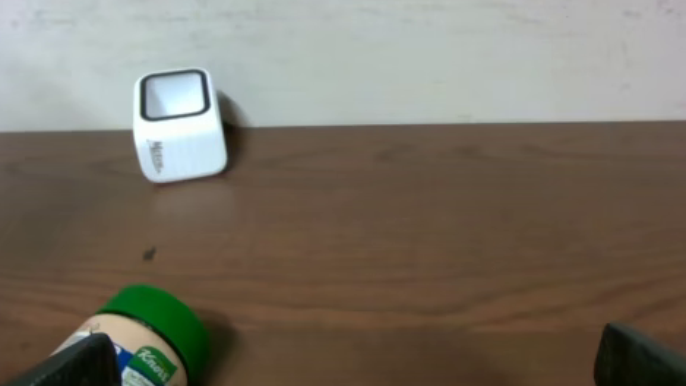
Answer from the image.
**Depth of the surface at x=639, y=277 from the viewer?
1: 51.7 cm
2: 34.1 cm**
2

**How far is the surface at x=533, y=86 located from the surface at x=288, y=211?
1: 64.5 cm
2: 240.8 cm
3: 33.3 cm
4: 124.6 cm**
3

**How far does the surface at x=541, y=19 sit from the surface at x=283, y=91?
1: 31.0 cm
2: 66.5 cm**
1

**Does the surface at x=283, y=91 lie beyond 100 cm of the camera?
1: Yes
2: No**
2

